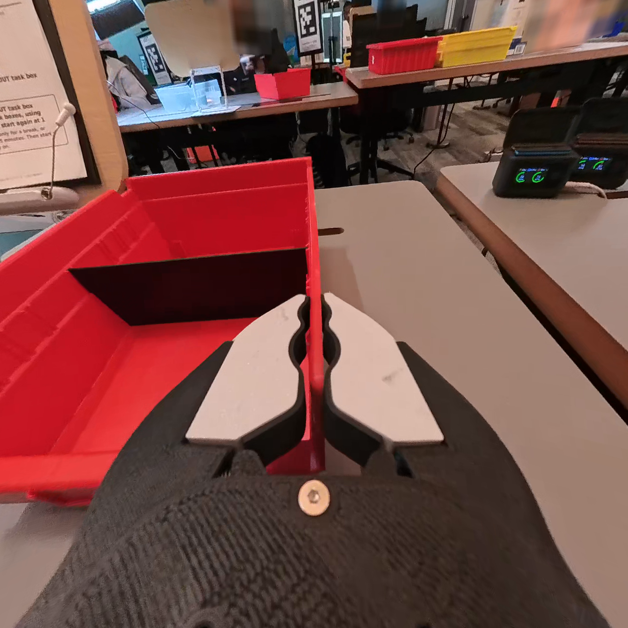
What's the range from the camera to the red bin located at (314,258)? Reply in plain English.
154 millimetres, roughly.
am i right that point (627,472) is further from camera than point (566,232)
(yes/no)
no
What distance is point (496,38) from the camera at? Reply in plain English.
Around 1133 millimetres.
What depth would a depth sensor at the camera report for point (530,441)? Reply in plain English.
Point (530,441) sits about 164 millimetres away.
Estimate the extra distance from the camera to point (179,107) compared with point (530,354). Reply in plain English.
1208 millimetres farther.
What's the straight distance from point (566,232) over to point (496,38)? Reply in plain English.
About 1468 millimetres.
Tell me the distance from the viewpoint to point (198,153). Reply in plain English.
2276 millimetres, roughly.
